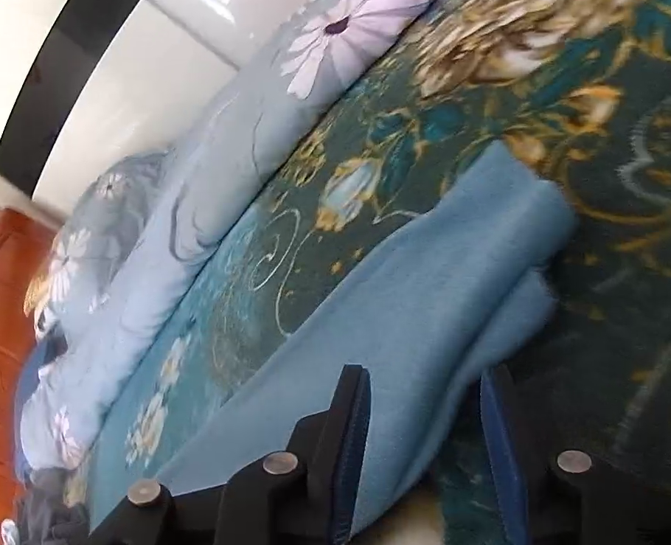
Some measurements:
### please estimate depth for the spot at pixel (517,515)
(Unit: cm)
The spot at pixel (517,515) has a depth from the camera of 6.6 cm.

### Need to know the nearer one: the spot at pixel (343,478) or the spot at pixel (175,23).
From the camera's viewpoint, the closer of the spot at pixel (343,478) and the spot at pixel (175,23) is the spot at pixel (343,478).

### I need the actual distance from the spot at pixel (444,441) to the spot at pixel (175,23), not the on-screen one. (Unit: cm)
A string stretched from the spot at pixel (444,441) to the spot at pixel (175,23) would measure 184.0 cm.

### Camera distance of the spot at pixel (499,307), in cm?
The distance from the camera to the spot at pixel (499,307) is 14.8 cm.

### distance the spot at pixel (343,478) and the spot at pixel (499,307)
(Unit: cm)
Between the spot at pixel (343,478) and the spot at pixel (499,307), the distance is 9.1 cm.

